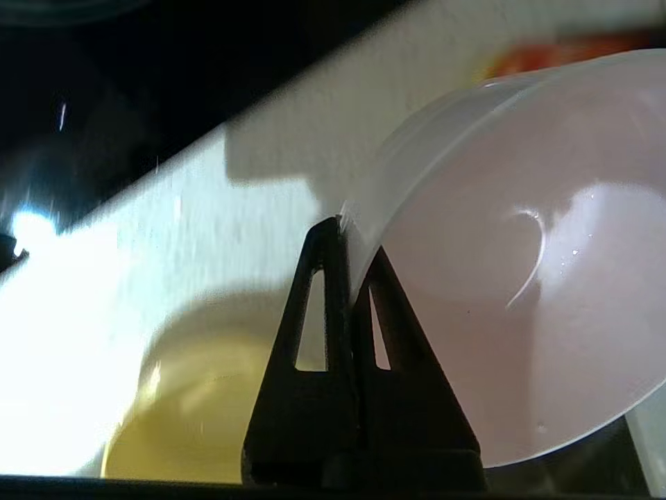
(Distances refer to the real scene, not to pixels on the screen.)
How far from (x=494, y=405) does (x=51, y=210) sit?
195 mm

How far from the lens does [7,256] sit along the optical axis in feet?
0.617

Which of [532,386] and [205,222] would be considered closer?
[532,386]

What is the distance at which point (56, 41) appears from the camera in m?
0.171

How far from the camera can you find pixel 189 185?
207mm

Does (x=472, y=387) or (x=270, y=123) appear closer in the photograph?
(x=472, y=387)

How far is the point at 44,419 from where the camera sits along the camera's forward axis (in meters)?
0.217

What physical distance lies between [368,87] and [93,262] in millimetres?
155

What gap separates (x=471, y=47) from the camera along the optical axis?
232 millimetres

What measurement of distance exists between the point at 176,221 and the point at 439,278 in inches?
4.85

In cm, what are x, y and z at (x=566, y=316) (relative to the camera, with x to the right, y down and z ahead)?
(8.2, 2.4, 16.6)

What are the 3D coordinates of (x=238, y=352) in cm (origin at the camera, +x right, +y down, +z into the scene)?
(-5.1, 5.6, 24.3)

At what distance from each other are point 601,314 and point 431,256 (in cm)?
6.1

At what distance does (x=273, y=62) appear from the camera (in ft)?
0.664

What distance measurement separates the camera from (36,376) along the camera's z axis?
0.209m

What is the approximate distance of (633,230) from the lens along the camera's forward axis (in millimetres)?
156

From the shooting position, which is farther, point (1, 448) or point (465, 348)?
point (1, 448)

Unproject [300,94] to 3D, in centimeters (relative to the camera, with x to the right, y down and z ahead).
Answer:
(-1.5, -7.2, 21.1)

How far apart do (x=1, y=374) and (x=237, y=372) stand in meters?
0.115

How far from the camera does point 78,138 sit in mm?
184

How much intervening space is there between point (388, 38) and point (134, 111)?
121 mm
